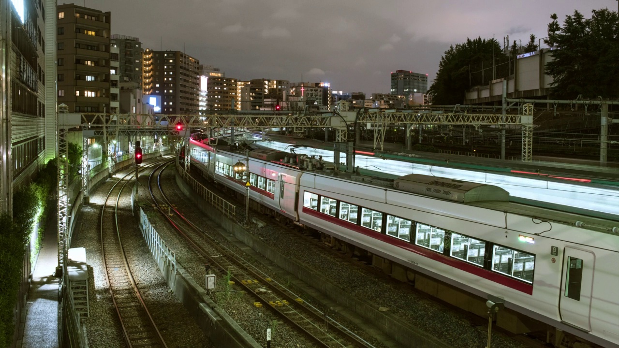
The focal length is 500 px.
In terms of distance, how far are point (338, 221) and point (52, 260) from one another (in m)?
11.6

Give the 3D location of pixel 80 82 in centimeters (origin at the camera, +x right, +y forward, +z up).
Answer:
(-2887, 6312, 1153)

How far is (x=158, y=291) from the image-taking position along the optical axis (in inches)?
646

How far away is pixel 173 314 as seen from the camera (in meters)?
14.5

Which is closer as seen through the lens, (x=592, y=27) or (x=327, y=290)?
(x=327, y=290)

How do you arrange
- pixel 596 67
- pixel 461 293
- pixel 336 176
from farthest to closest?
pixel 596 67
pixel 336 176
pixel 461 293

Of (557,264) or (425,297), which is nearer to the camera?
(557,264)

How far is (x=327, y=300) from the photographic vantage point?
14234 millimetres

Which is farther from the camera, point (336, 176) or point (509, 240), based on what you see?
point (336, 176)

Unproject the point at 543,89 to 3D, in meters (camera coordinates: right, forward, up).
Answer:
(23.09, 49.53, 8.33)

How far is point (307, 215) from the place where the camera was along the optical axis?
19078 millimetres

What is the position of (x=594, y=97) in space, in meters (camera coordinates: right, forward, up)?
(24.41, 43.03, 6.53)

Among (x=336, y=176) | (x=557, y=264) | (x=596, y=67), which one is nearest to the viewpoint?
(x=557, y=264)

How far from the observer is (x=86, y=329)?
43.7 ft

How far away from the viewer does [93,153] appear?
50562 millimetres

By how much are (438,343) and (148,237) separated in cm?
1550

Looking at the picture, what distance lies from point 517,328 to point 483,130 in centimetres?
2931

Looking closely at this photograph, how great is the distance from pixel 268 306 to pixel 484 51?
74461mm

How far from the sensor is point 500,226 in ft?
34.6

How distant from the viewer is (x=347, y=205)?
16359 millimetres

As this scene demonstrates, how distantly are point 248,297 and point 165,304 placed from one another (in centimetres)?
267

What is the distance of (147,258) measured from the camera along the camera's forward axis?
20.3m

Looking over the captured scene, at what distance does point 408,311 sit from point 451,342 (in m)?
1.79
